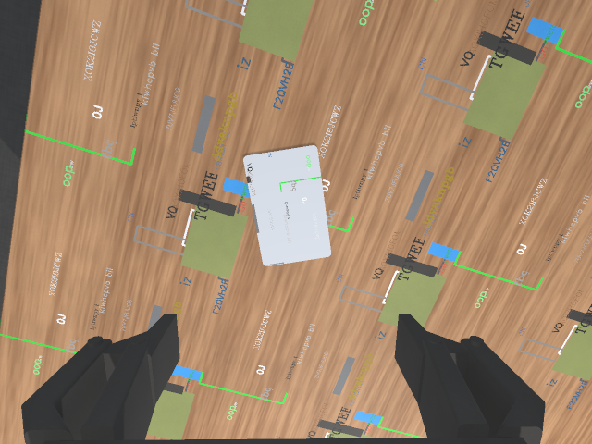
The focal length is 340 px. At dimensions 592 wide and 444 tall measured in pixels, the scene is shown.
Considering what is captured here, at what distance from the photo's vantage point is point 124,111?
0.760 ft

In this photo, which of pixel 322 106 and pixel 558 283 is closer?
pixel 322 106

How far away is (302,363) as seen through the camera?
0.287 metres

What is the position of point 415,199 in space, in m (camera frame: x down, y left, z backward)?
(-0.017, -0.090, -0.254)

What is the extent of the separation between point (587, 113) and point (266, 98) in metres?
0.230

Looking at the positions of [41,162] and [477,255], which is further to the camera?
[477,255]

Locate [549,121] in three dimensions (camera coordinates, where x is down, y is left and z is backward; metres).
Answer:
(-0.072, -0.183, -0.243)

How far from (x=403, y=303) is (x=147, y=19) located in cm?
27.7

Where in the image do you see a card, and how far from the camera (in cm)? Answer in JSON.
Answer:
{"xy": [288, 204], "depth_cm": 25.1}

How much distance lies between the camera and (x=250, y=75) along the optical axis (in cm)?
22.8

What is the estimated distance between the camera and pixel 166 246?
0.257m

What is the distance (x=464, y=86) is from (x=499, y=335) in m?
0.206

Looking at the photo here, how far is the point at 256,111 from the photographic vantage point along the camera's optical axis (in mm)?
234

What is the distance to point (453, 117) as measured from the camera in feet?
0.787

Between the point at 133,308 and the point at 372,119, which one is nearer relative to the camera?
the point at 372,119

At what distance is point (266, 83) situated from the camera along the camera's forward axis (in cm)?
23.0

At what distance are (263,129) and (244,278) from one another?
11.5 centimetres

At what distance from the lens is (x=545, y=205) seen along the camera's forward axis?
25.9 centimetres
